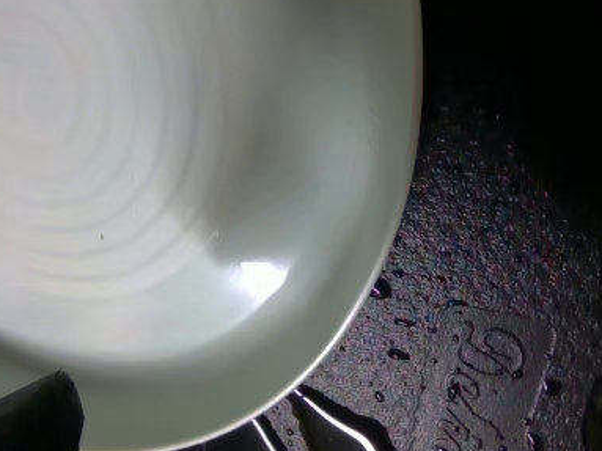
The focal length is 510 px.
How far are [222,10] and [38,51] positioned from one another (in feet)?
0.16

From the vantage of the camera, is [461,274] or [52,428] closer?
[52,428]

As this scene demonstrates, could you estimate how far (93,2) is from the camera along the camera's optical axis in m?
0.12

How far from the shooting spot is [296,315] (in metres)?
0.12

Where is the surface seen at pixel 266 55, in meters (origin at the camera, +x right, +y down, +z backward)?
(-0.007, -0.036, -0.110)

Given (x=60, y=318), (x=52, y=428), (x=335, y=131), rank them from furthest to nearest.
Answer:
(x=60, y=318) > (x=335, y=131) > (x=52, y=428)

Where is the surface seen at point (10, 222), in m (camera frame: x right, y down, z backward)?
(-0.080, -0.001, -0.143)

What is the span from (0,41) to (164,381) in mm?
96

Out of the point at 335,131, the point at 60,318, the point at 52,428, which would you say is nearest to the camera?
the point at 52,428

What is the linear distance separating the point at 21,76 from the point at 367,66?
0.279 ft

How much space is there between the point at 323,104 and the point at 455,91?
0.03 meters

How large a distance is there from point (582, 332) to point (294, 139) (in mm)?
78

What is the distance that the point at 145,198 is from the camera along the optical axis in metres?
0.13

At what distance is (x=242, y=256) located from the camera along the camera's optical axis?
4.99 inches

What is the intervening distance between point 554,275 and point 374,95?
0.06 m

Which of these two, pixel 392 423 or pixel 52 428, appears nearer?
pixel 52 428

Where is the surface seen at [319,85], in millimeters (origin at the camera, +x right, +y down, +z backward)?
(4, -30, -108)

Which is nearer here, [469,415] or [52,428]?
[52,428]

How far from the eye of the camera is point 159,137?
0.12 metres

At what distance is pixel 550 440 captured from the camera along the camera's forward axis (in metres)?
0.12

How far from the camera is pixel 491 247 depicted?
11.1cm

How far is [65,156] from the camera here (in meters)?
0.13

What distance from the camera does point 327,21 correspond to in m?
0.10
